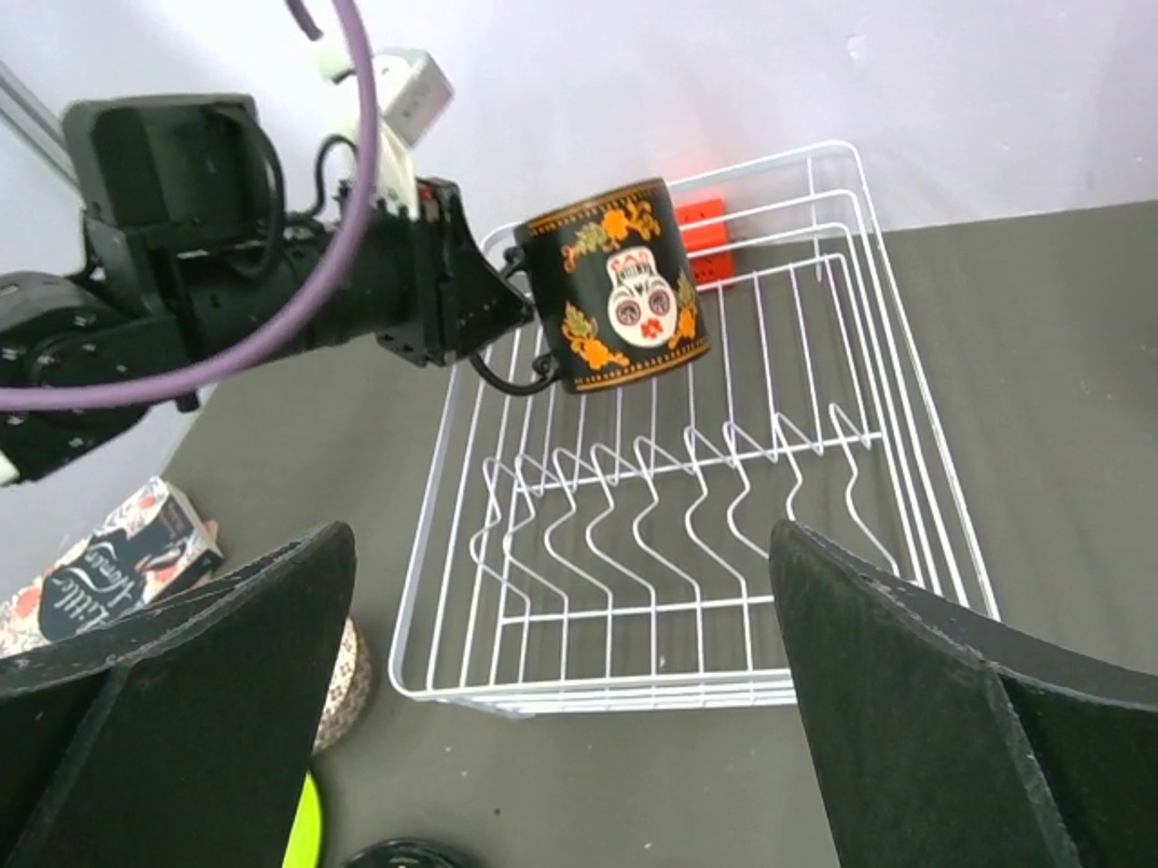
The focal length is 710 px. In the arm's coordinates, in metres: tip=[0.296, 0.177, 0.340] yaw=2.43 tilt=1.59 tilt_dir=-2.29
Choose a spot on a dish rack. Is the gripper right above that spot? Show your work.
Dish rack: at (588, 570)
Spot straight below the gripper: (768, 849)
Error right in the image ≈ -0.095 m
Error up in the image ≈ 0.186 m
Image right, in the arm's axes = (cos(yaw), sin(yaw)) = (cos(2.43), sin(2.43)) = (-0.757, 0.653)
Image up, in the arm's axes = (-sin(yaw), cos(yaw)) = (-0.653, -0.757)
Move = error right * image right + error up * image up = -0.095 * (-0.757, 0.653) + 0.186 * (-0.653, -0.757) = (-0.050, -0.203) m
Target = tip + move = (0.296, 0.177) + (-0.050, -0.203) = (0.246, -0.026) m
Length of the move = sqrt((-0.050)^2 + (-0.203)^2) = 0.209 m
Lined up (within 0.02 m)? 0.209 >= 0.02, so no
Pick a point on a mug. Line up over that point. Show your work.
Mug: at (605, 257)
Spot straight below the gripper: (768, 849)
Error right in the image ≈ -0.018 m
Error up in the image ≈ 0.269 m
Image right, in the arm's axes = (cos(yaw), sin(yaw)) = (cos(2.43), sin(2.43)) = (-0.757, 0.653)
Image up, in the arm's axes = (-sin(yaw), cos(yaw)) = (-0.653, -0.757)
Move = error right * image right + error up * image up = -0.018 * (-0.757, 0.653) + 0.269 * (-0.653, -0.757) = (-0.162, -0.215) m
Target = tip + move = (0.296, 0.177) + (-0.162, -0.215) = (0.134, -0.038) m
Length of the move = sqrt((-0.162)^2 + (-0.215)^2) = 0.269 m
Lined up before moving (within 0.02 m)? 0.269 >= 0.02, so no
